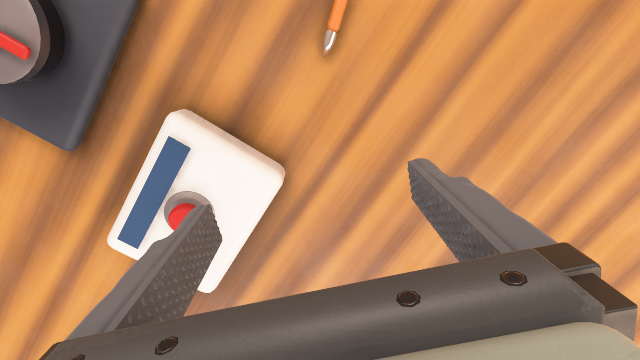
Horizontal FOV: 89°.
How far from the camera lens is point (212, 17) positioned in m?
0.222

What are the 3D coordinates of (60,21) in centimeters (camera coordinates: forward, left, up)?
(20.4, 16.1, 9.8)

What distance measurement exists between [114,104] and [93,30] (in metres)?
0.050

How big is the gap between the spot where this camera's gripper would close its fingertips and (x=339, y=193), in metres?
0.082

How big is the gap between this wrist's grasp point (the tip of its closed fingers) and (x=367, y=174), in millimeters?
87

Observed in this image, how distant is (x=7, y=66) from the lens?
19.2 centimetres

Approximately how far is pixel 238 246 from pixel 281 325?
0.189 m

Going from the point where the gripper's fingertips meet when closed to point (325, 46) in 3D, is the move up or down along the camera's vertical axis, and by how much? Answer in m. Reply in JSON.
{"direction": "up", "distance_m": 0.102}

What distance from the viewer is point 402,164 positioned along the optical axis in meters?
0.257

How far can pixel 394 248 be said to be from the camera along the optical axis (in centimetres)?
28.1

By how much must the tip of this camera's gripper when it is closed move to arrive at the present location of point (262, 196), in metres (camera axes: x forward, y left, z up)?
(0.047, 0.036, 0.001)

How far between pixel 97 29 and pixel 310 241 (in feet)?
0.692

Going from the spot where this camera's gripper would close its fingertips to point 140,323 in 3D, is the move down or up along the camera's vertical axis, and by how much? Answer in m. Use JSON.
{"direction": "down", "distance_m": 0.034}

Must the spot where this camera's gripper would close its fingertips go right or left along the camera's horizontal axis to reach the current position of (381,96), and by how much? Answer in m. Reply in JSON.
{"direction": "right", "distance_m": 0.049}

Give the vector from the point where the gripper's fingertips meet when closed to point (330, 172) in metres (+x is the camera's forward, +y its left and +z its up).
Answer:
(0.073, -0.013, 0.018)

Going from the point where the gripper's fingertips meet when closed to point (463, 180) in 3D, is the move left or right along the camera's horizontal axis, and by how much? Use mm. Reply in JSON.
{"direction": "right", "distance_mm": 65}

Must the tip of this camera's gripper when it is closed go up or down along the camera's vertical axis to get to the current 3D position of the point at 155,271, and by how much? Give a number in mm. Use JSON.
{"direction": "down", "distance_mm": 22}

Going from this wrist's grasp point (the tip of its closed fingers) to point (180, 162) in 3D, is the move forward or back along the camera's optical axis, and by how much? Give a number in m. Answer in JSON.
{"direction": "forward", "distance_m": 0.036}

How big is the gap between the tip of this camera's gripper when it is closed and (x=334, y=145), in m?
0.078

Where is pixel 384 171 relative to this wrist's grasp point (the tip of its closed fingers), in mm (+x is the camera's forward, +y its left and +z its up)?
(74, -55, 19)
